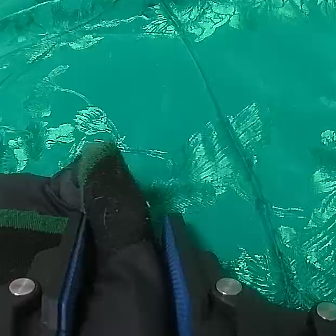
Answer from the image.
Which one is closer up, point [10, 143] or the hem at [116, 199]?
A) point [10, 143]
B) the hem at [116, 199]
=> B
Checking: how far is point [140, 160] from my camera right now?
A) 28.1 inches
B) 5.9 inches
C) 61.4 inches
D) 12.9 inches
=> B
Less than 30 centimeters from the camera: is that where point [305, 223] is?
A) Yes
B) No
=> A
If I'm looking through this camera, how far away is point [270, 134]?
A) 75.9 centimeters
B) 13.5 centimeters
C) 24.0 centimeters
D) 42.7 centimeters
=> B
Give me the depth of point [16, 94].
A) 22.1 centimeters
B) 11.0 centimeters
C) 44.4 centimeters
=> A
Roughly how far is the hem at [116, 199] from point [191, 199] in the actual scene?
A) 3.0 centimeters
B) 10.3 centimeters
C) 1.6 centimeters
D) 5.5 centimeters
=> A
